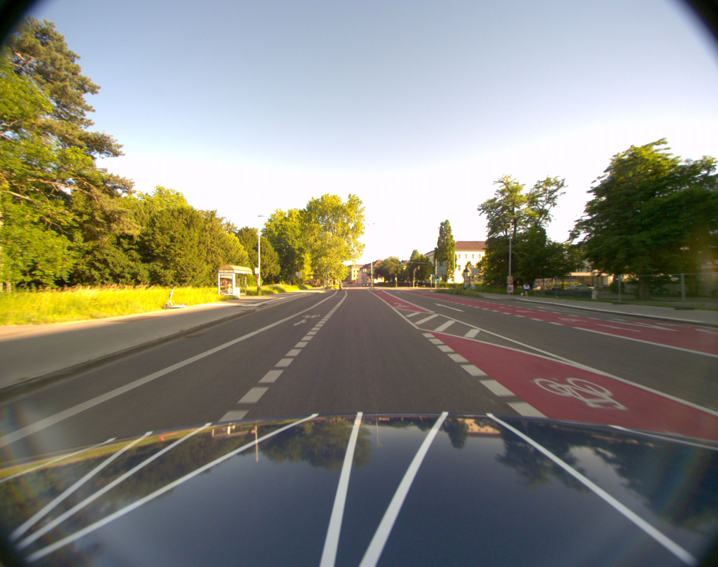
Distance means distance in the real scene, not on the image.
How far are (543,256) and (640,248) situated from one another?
8.02m

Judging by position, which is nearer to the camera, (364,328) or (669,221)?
(364,328)

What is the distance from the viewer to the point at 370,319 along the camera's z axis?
434 inches

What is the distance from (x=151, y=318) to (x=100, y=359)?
654cm

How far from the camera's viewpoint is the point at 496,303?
21.3 m

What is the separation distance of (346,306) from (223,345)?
1023 cm

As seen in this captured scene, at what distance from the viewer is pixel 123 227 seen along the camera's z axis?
1225 inches

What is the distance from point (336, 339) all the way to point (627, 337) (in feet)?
28.8

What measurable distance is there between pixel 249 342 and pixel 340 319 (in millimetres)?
4621

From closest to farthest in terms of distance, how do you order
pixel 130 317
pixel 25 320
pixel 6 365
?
1. pixel 6 365
2. pixel 25 320
3. pixel 130 317

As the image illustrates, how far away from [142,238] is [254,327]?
48810mm

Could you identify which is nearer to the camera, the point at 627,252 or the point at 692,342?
the point at 692,342

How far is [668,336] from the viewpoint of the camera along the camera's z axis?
7.95 metres

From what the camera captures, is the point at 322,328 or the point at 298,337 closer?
the point at 298,337

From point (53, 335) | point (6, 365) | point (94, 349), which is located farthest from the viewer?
point (53, 335)

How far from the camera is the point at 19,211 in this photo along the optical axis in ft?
49.1

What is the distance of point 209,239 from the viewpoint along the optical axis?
4808 cm

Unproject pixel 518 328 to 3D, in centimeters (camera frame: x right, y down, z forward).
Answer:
(551, 148, 878)

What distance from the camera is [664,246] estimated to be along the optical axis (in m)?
23.8

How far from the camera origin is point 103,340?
23.3 feet

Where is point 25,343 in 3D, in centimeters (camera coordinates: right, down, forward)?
(-885, 151, 667)

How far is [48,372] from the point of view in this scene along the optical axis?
15.4ft

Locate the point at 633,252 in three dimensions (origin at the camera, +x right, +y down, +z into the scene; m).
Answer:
(24.77, -3.08, 22.84)
